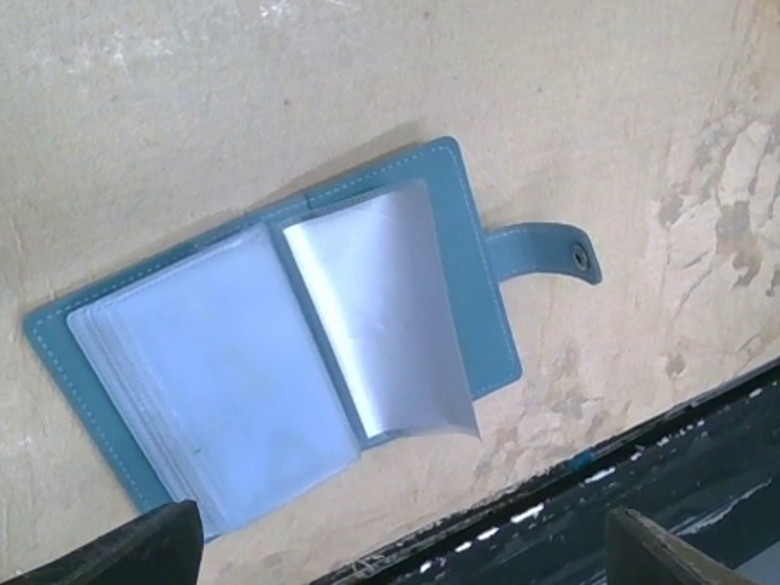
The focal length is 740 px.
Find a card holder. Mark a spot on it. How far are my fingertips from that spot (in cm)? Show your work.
Where the fingertips would meet: pixel (399, 520), depth ≈ 14.8 cm
Card holder: pixel (135, 401), depth ≈ 24.4 cm
Forward = object depth - fingertip depth = 24.4 - 14.8 = 9.6 cm
Right of the fingertips ≈ -9.2 cm
Down from the fingertips ≈ -2.3 cm
Total distance = sqrt(forward^2 + right^2 + down^2) = sqrt(9.6^2 + (-9.2)^2 + (-2.3)^2) = 13.5 cm
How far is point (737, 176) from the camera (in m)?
0.364
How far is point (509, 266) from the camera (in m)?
0.303
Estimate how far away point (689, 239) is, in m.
0.361
